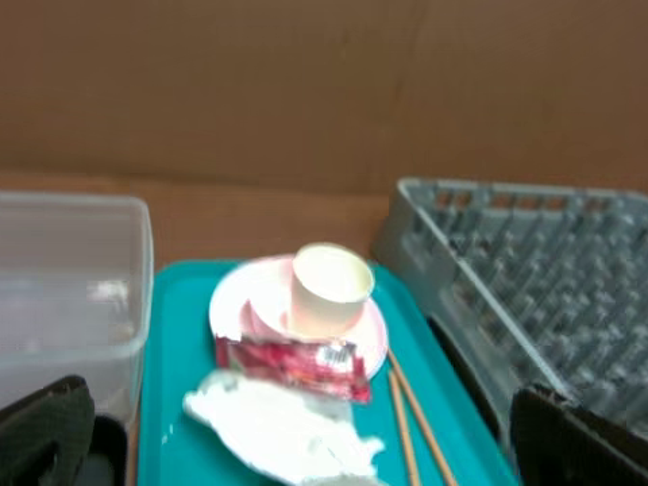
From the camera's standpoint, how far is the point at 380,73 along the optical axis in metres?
0.618

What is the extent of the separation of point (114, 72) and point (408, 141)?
1.417 feet

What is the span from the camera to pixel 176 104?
571 mm

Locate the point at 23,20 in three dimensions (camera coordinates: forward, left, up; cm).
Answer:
(46.9, 33.4, 24.7)

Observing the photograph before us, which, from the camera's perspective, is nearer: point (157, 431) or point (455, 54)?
point (157, 431)

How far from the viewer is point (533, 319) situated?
21.59 inches

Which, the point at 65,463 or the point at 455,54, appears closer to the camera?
the point at 65,463

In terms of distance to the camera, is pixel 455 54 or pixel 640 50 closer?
pixel 455 54

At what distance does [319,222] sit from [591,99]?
1.674 ft

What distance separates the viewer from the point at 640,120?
811mm

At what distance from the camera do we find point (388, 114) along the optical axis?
0.662 meters

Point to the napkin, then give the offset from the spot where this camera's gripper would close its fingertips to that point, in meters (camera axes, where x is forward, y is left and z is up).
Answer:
(277,425), offset (0.246, 0.032, -0.109)

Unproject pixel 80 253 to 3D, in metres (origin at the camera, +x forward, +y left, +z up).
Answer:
(0.428, 0.245, -0.010)

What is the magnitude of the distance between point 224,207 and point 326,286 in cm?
27.8

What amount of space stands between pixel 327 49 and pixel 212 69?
5.98 inches

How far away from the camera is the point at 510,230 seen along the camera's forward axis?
2.287ft

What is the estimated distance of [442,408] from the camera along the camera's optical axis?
17.16 inches

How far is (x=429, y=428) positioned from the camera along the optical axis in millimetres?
413
